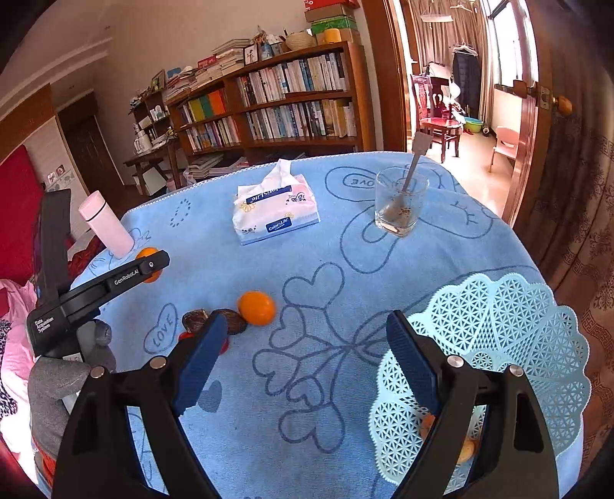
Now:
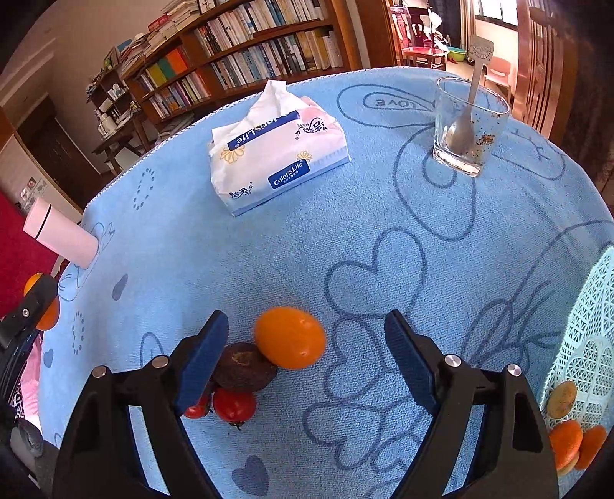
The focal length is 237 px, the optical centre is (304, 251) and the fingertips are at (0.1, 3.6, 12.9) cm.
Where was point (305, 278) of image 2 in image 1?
[273, 282]
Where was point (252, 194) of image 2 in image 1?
[255, 233]
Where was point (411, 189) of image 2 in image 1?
[349, 242]
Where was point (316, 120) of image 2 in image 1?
[300, 194]
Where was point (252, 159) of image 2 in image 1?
[258, 212]
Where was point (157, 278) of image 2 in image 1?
[179, 273]
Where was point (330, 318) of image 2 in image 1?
[281, 304]
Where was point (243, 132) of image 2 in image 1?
[256, 193]
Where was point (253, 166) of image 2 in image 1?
[258, 216]
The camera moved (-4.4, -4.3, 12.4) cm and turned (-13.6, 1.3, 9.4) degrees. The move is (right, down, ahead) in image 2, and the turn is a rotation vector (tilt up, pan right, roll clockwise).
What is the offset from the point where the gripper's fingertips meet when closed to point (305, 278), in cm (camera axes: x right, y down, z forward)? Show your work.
In image 1: (273, 282)
Lens distortion: small
Without the rotation = (273, 282) rotated by (13.6, -1.3, -9.4) degrees = (269, 231)
Parallax in y = 231 − 278 = -47 px
Pixels from centre = 231 − 251 = -20 px
Depth = (focal length × move down − pixels from centre × move ahead) ÷ parallax = (237 × (-4.3) − (-20) × 12.4) ÷ (-47) = (-1019.1 − (-248)) ÷ (-47) = -771.1 ÷ (-47) = 16.4 cm
Right of the camera = (x − centre x) × depth ÷ focal length = (305 − 304) × 16.4 ÷ 237 = 0.1 cm
Down from the camera = (y − centre y) × depth ÷ focal length = (278 − 251) × 16.4 ÷ 237 = 1.9 cm
From the fingertips = (right, down, depth) − fingertips = (0.1, 1.9, 16.4) − (0.1, 3.6, 12.9) = (0.0, -1.7, 3.5) cm
Between the fingers? no
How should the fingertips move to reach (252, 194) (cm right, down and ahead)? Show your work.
In image 1: (255, 233)
Lens distortion: small
Without the rotation = (255, 233) rotated by (13.6, -1.3, -9.4) degrees = (240, 184)
Parallax in x = 240 − 252 = -12 px
Pixels from centre = 240 − 304 = -64 px
Depth = (focal length × move right − pixels from centre × move ahead) ÷ parallax = (237 × (-4.4) − (-64) × 12.4) ÷ (-12) = (-1042.8 − (-793.6)) ÷ (-12) = -249.2 ÷ (-12) = 20.8 cm
Right of the camera ≈ -4.7 cm
Down from the camera ≈ -5.2 cm
From the fingertips = (right, down, depth) − fingertips = (-4.7, -5.2, 20.8) − (0.1, 3.6, 12.9) = (-4.8, -8.8, 7.9) cm
Between the fingers? no
